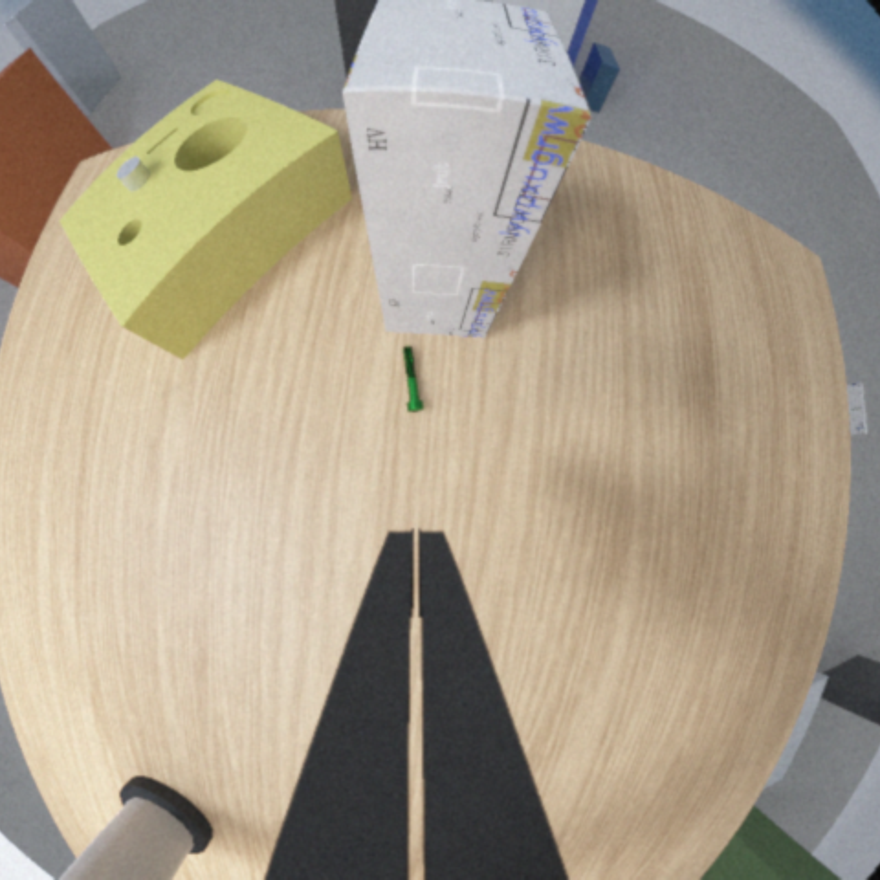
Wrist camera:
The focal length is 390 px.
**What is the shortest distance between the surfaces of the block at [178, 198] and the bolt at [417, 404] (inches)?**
4.1 in.

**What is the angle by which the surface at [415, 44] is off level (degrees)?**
0°.

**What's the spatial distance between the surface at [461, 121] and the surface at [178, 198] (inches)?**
7.0 in.

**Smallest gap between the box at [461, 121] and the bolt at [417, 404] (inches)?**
0.4 in.

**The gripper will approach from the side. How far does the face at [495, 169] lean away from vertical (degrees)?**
0°.

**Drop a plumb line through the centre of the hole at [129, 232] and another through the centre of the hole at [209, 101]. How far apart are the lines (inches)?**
4.6 in.

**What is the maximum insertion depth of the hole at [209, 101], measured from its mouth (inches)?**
0.2 in.

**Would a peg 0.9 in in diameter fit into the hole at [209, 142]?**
Yes.

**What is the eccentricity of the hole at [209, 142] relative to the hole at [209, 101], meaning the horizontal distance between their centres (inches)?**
2.2 in.

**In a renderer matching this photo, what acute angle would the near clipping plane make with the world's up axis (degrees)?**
83°.

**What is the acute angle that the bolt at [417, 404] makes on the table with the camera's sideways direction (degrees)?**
82°.

